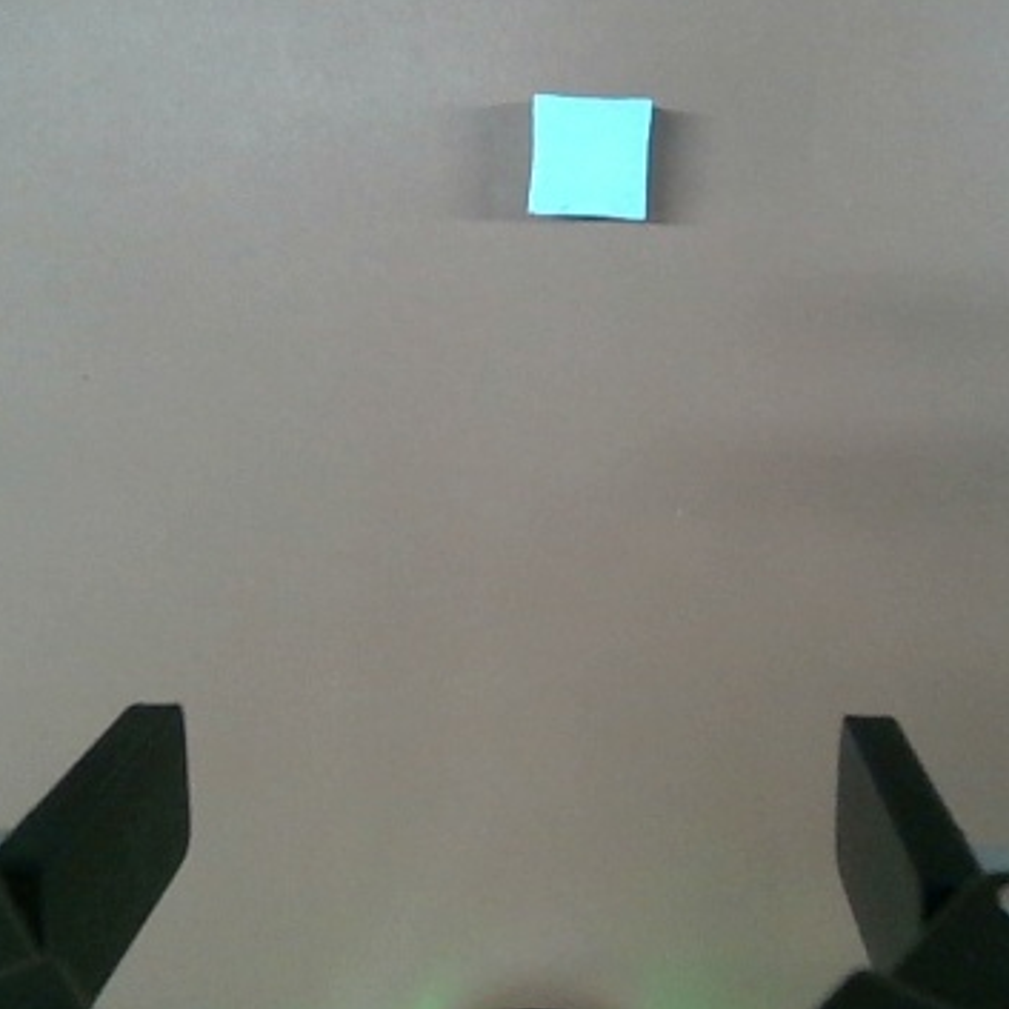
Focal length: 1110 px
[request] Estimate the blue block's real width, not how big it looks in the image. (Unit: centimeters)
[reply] 5.7 cm.
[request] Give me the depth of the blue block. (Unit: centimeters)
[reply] 54.8 cm.
